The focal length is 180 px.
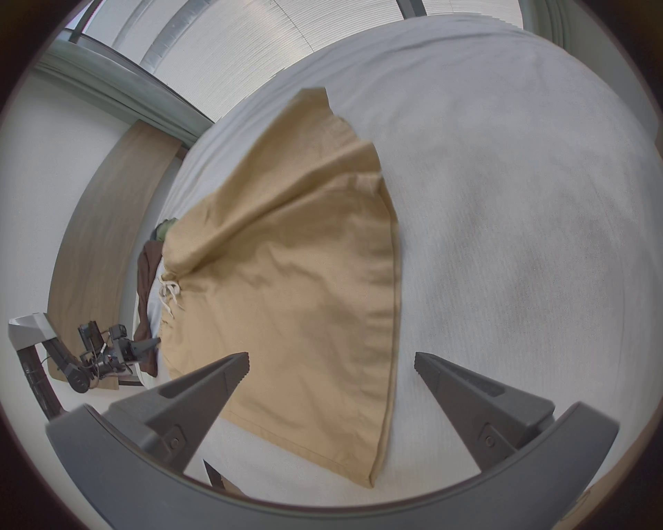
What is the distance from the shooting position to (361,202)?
131mm

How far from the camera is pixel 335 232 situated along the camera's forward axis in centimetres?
14.6

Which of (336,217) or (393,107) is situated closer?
(336,217)

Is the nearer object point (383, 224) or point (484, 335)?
point (484, 335)

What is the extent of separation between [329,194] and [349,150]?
40 millimetres

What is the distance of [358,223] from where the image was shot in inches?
5.39

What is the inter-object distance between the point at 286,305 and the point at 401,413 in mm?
131

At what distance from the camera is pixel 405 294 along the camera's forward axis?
11.8 cm

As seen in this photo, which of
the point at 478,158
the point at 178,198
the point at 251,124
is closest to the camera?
the point at 478,158

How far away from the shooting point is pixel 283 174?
20.0 cm

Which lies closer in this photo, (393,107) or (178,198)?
(393,107)

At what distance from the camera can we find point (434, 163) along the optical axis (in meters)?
0.127

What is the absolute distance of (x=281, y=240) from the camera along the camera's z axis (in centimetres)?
17.2

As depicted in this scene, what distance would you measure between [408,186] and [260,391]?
24.0cm

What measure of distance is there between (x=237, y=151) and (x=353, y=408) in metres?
0.512

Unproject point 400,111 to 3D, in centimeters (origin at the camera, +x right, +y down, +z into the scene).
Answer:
(8.1, -18.0, 16.1)

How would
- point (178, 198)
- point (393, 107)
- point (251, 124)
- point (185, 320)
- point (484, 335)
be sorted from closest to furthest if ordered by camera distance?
point (484, 335) < point (393, 107) < point (185, 320) < point (251, 124) < point (178, 198)

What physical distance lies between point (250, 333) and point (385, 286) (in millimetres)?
151

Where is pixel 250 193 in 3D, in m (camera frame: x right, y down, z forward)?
(-0.103, -0.093, 0.210)

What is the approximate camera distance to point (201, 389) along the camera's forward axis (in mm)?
48

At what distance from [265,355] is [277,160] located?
229mm

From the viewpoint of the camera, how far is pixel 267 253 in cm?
18.1

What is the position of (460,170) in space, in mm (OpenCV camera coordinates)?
(105, -76, 115)
